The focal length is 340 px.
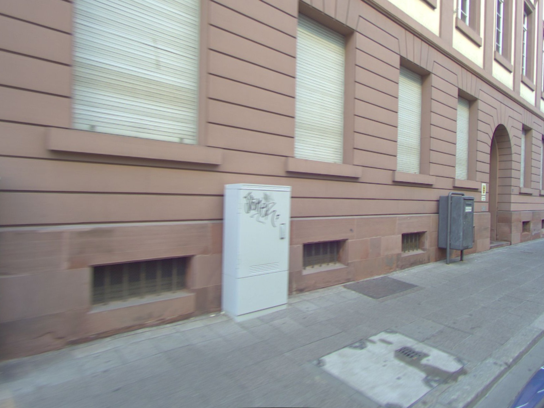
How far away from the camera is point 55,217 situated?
9.76ft

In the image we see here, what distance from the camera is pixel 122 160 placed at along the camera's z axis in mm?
3318

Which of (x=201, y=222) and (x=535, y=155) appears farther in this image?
(x=535, y=155)

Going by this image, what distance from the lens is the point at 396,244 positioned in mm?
6361

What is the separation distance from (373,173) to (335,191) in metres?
1.10

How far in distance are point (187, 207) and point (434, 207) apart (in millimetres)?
5823

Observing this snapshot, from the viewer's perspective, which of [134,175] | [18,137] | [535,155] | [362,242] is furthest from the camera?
[535,155]

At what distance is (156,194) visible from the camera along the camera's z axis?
353 cm

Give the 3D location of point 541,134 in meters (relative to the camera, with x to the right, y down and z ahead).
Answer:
(10.49, -2.60, 12.84)

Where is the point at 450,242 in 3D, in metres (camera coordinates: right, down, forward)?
(3.87, 0.81, 7.22)

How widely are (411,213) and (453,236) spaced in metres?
1.34

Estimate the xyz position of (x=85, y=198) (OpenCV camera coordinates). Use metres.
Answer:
(-1.70, -0.05, 3.12)

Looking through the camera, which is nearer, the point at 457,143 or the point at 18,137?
the point at 18,137

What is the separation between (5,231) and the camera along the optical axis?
274cm

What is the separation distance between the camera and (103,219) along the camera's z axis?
323 cm

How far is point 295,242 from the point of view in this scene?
470cm

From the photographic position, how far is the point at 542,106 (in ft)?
41.9

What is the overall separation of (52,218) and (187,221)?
4.07 ft

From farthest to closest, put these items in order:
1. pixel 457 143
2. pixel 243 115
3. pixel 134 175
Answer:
pixel 457 143 → pixel 243 115 → pixel 134 175

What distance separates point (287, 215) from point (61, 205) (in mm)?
2332

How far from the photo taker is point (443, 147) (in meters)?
7.57

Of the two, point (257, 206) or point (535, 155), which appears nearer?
point (257, 206)

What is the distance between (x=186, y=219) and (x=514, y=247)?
33.7ft
